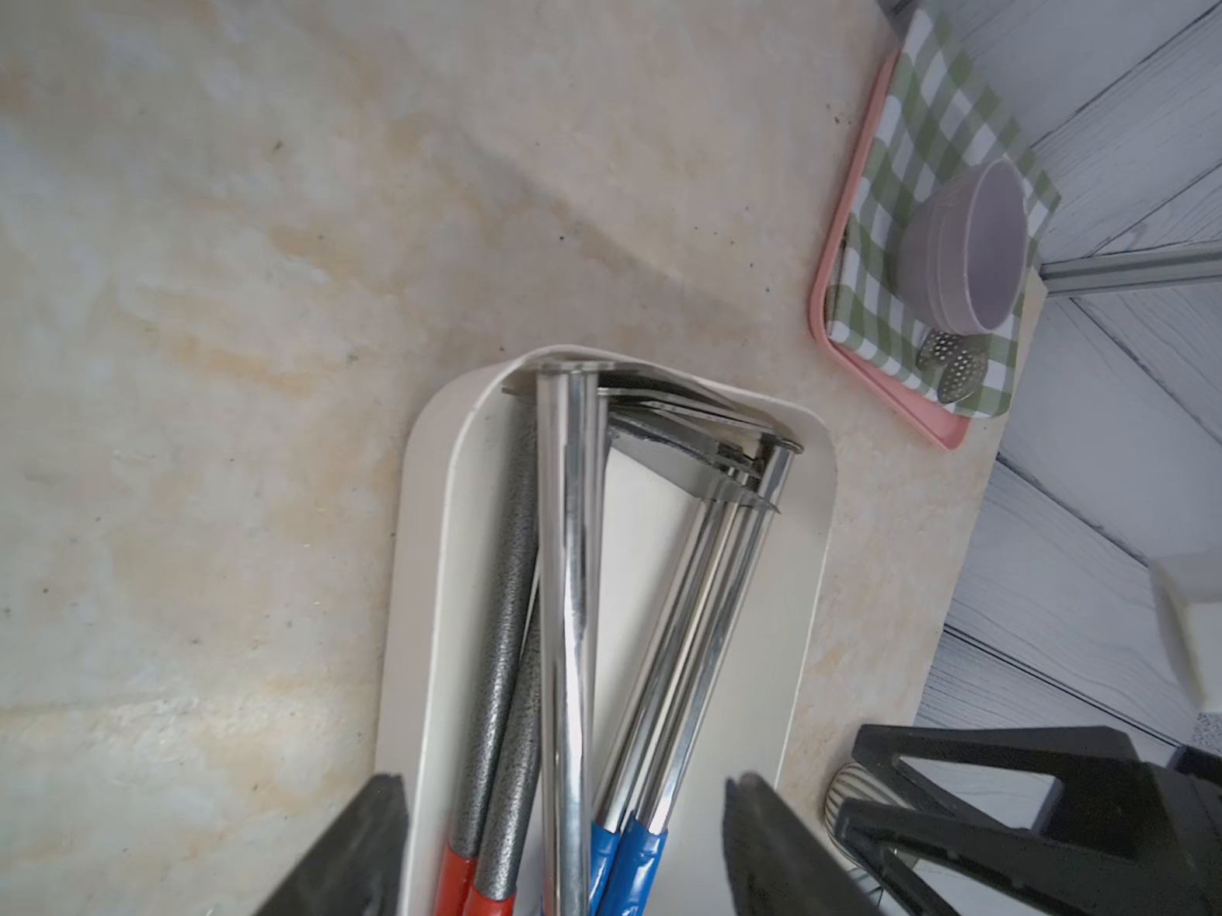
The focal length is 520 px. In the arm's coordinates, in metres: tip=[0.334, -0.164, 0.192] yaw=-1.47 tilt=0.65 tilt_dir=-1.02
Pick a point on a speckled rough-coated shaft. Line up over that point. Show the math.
Speckled rough-coated shaft: pixel (520, 516)
Spot straight below the gripper: (328, 532)
Error right in the picture ≈ 0.080 m
Error up in the picture ≈ 0.004 m
Picture right, in the arm's axes = (cos(yaw), sin(yaw)) = (cos(-1.47), sin(-1.47)) = (0.101, -0.995)
Picture up, in the arm's axes = (-sin(yaw), cos(yaw)) = (0.995, 0.101)
Move = error right * picture right + error up * picture up = 0.080 * (0.101, -0.995) + 0.004 * (0.995, 0.101) = (0.012, -0.079) m
Goal = tip + move = (0.334, -0.164) + (0.012, -0.079) = (0.346, -0.243) m
Length of the move = sqrt(0.012^2 + (-0.079)^2) = 0.080 m
Lined up before the move (within 0.02 m)? 0.080 >= 0.02, so no
